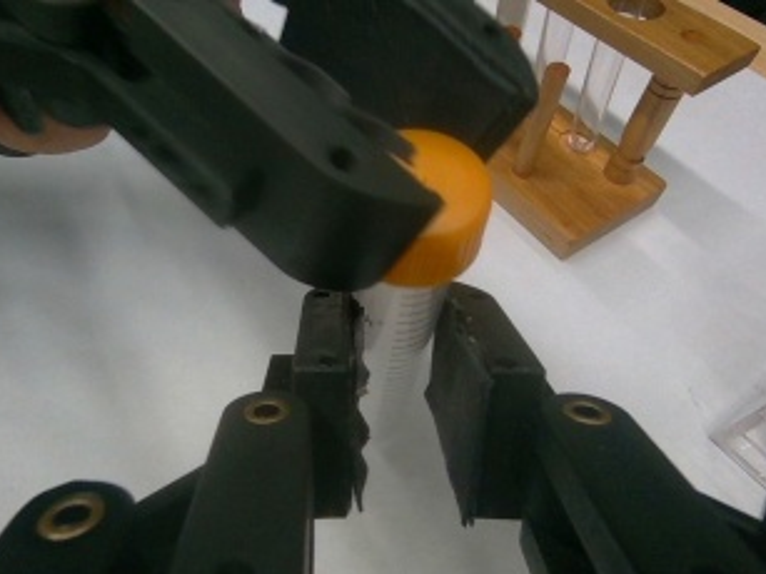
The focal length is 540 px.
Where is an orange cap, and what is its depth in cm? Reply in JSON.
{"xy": [445, 168], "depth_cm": 7.8}
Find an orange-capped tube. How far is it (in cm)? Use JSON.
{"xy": [402, 300], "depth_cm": 8.2}
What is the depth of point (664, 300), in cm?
24.2
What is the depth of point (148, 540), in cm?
6.1
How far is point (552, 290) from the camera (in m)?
0.24
